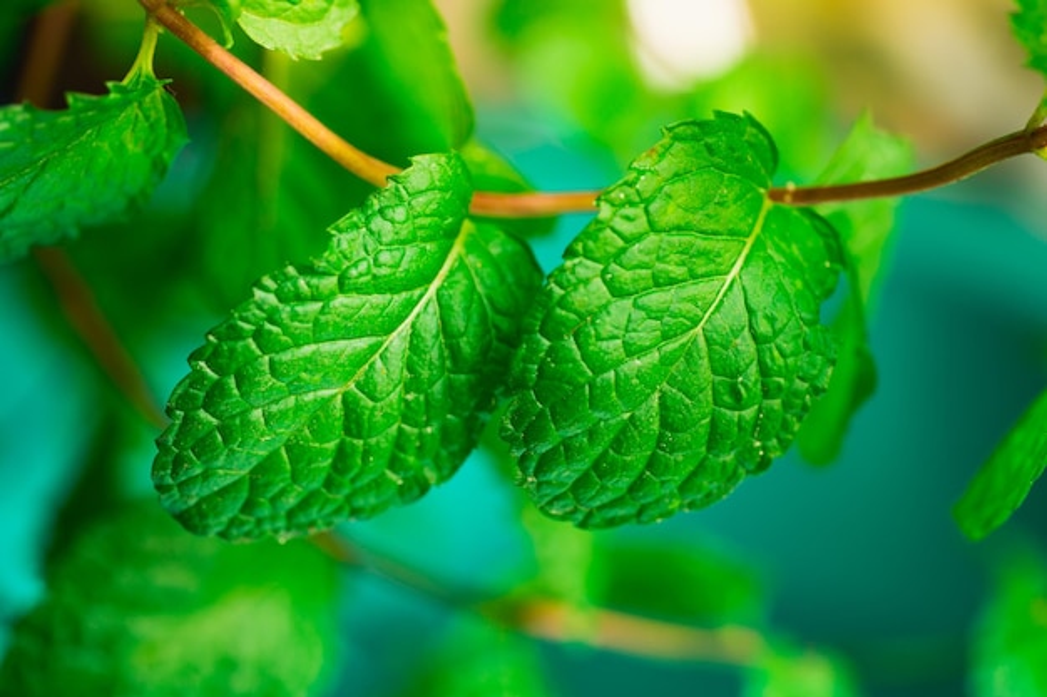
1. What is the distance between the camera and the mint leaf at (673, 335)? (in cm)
16.8 centimetres
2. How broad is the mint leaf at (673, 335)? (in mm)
30 millimetres
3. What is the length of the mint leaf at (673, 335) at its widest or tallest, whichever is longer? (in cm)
4.4 centimetres
